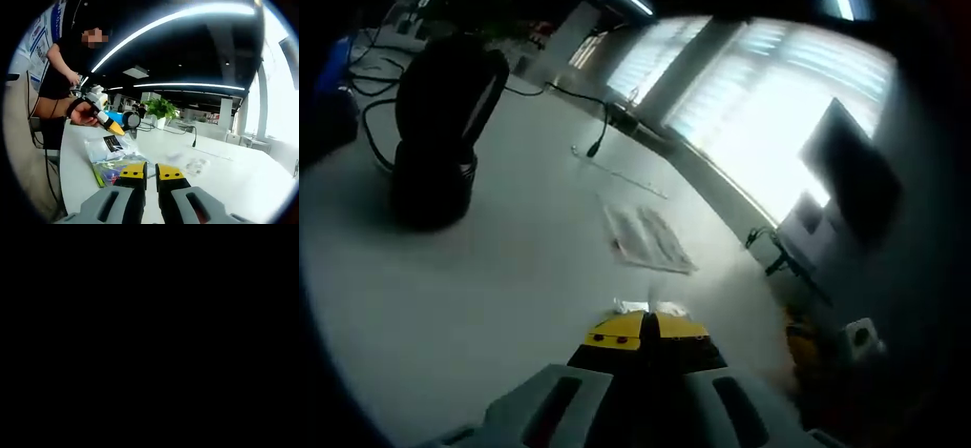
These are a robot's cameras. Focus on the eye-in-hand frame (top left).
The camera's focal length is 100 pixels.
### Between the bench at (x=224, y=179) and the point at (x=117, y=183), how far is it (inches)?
11.6 inches.

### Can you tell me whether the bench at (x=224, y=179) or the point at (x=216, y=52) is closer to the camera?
The bench at (x=224, y=179).

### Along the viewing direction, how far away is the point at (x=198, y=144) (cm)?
60.0 centimetres.

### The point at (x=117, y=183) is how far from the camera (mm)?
61 millimetres.

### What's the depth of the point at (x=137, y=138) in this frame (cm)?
49.4 centimetres.

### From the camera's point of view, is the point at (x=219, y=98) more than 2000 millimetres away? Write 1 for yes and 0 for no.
1

